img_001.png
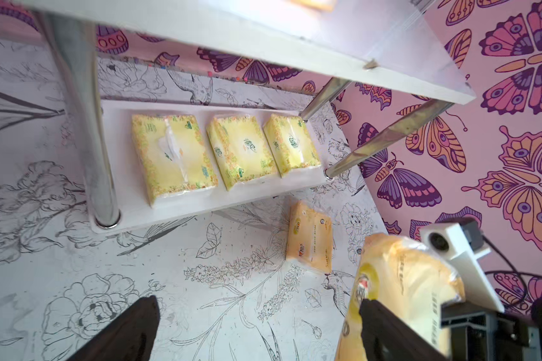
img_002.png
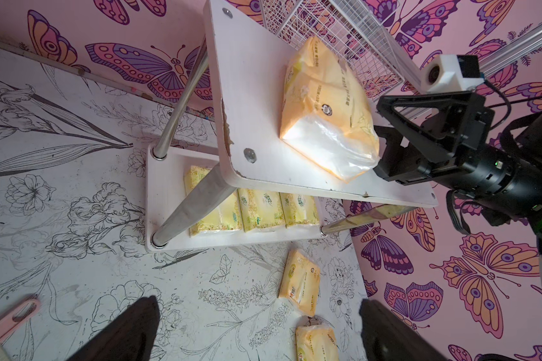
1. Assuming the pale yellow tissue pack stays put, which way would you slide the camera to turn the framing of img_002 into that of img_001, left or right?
right
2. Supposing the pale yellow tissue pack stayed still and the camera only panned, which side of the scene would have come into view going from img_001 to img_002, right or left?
left
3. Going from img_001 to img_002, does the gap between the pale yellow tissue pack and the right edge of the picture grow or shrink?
shrink
